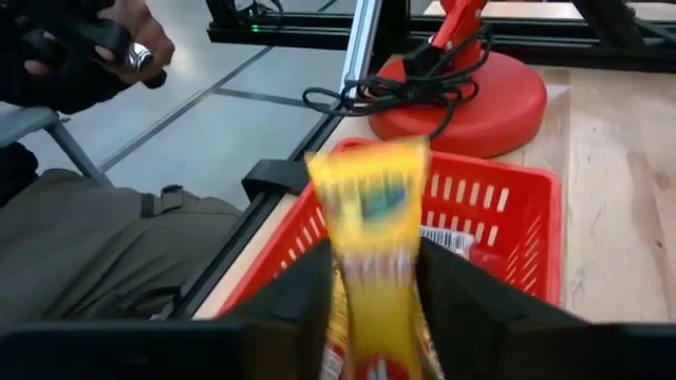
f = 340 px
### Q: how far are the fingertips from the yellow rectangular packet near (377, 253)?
16 mm.

